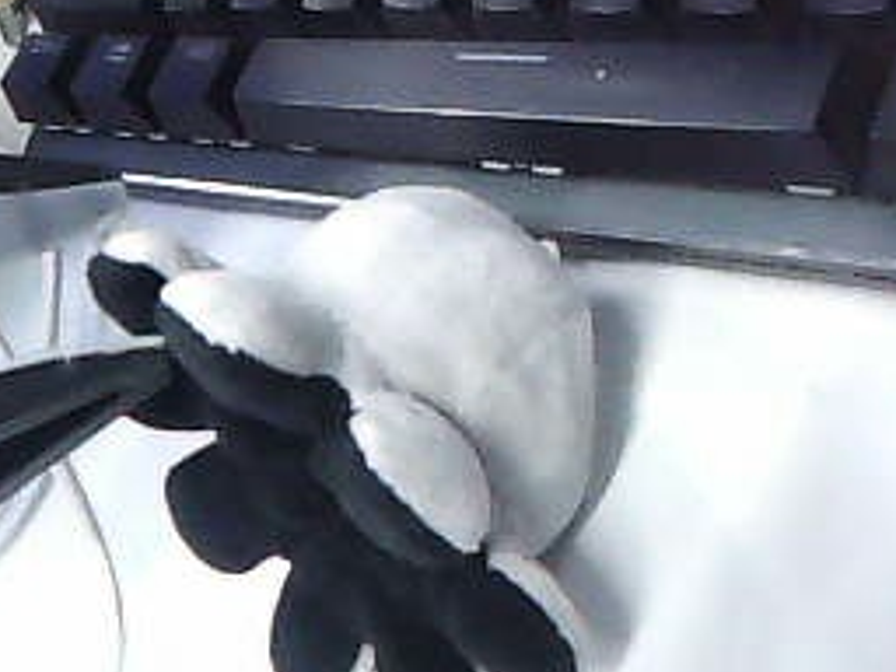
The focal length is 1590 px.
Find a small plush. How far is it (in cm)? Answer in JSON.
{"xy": [386, 386], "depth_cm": 22.1}
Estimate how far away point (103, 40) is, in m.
0.32
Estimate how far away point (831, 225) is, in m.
0.22
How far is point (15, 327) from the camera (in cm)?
34.8
